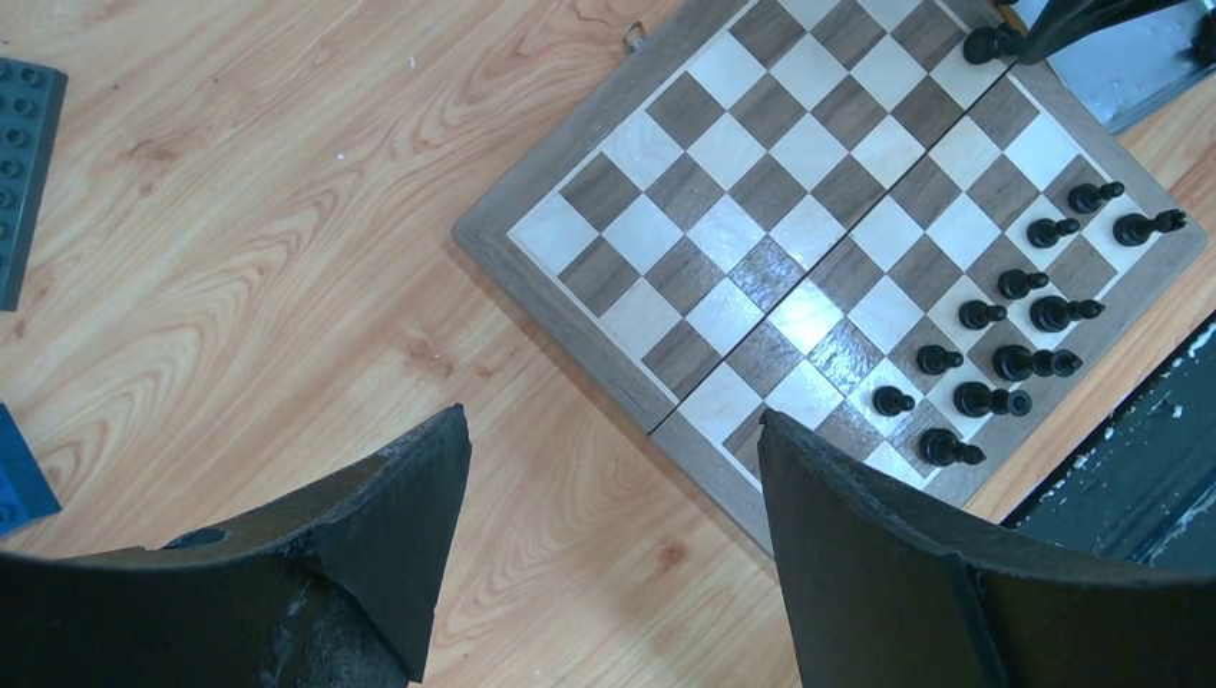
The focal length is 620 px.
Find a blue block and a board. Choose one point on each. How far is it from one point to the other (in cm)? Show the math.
Blue block: pixel (36, 508), depth ~ 30.6 cm
Board: pixel (792, 201), depth ~ 31.8 cm
Difference in the image plane ~ 41.0 cm
Depth difference = 31.8 - 30.6 = 1.2 cm
Straight-line distance = sqrt(difference in the image plane**2 + depth difference**2) = sqrt(41.0**2 + 1.2**2) = 41.0 cm
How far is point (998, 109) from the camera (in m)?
0.325
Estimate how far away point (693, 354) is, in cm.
31.3
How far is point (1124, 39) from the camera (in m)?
0.356
